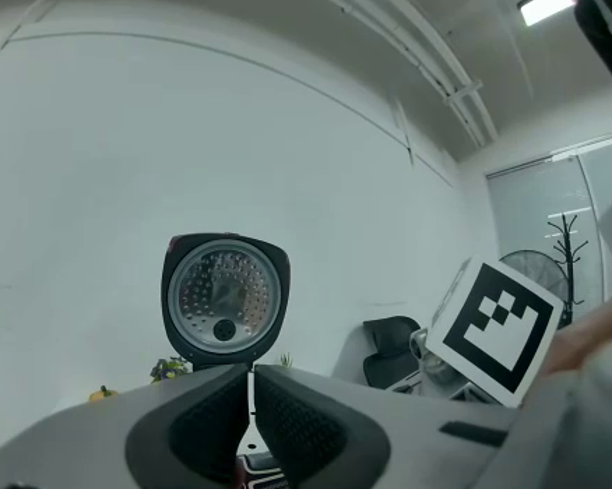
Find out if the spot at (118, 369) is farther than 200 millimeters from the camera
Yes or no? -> Yes
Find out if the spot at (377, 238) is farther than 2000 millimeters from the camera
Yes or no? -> No
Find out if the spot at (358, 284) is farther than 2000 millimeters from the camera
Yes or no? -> No
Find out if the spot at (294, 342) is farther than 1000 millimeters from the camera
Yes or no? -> No
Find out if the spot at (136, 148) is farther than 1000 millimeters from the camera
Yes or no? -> No
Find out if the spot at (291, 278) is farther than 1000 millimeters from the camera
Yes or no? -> No
